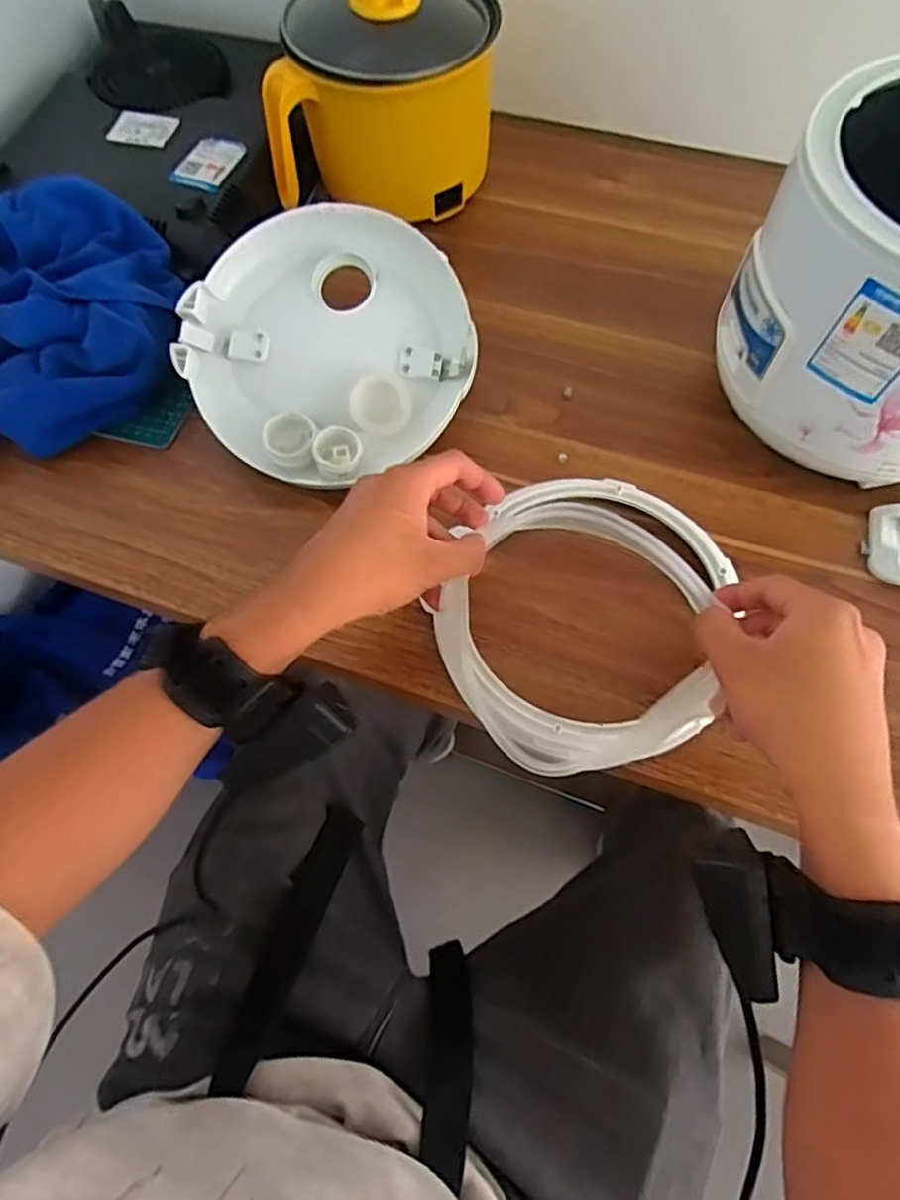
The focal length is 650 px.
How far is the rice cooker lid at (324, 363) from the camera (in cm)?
48.1
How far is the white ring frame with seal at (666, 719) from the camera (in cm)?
39.6
